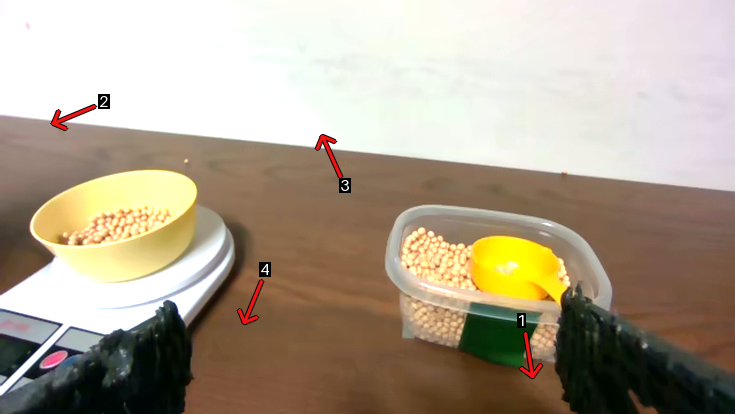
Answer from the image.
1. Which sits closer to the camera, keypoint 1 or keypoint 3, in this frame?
keypoint 1
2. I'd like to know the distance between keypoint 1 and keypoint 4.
about 9.1 inches
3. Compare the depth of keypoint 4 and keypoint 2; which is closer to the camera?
keypoint 4
